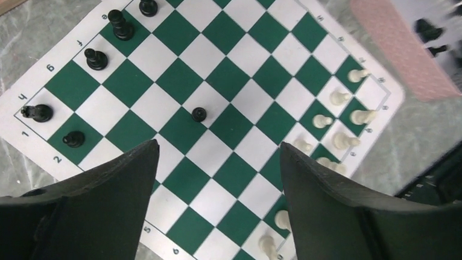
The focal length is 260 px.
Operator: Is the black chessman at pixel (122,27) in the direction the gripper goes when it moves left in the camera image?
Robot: Yes.
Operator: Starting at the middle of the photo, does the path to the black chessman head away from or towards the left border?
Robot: Towards.
